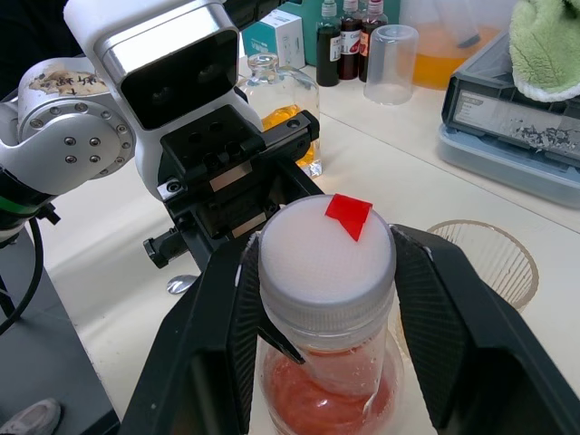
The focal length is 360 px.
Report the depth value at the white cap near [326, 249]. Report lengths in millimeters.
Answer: 90
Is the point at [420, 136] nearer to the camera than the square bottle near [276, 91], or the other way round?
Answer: square bottle near [276, 91]
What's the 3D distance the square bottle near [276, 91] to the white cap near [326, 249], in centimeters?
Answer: 28.5
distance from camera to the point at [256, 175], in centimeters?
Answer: 15.3
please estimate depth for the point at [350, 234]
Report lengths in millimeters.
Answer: 92
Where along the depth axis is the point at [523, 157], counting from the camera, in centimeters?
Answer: 36.5
